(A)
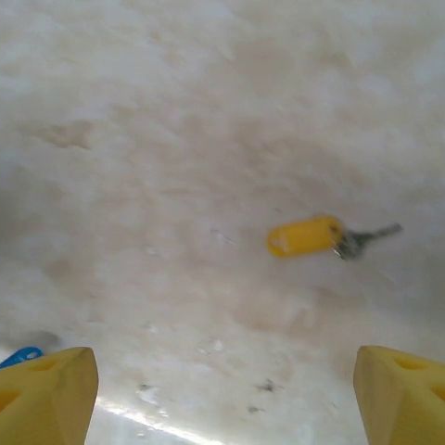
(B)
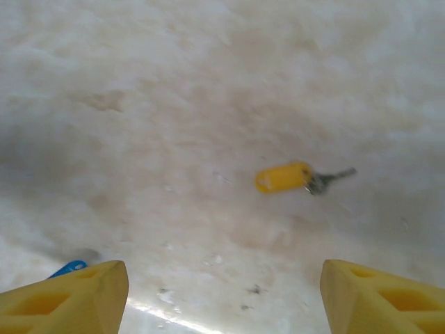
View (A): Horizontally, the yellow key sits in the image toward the right.
